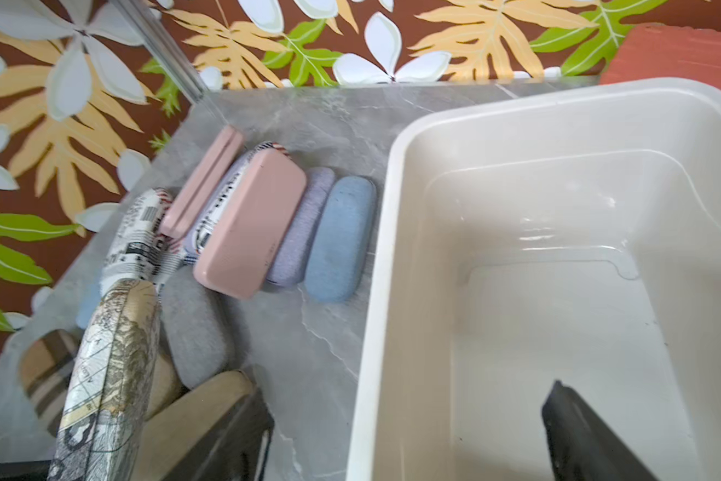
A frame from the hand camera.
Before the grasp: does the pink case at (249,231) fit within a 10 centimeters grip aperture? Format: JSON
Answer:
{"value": true}
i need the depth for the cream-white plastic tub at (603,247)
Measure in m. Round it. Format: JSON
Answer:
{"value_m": 0.37}
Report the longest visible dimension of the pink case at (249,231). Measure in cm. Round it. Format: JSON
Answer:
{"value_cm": 16}
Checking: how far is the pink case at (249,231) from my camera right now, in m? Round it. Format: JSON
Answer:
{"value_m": 0.42}
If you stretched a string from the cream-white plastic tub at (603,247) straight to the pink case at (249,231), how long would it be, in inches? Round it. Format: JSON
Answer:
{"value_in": 15}
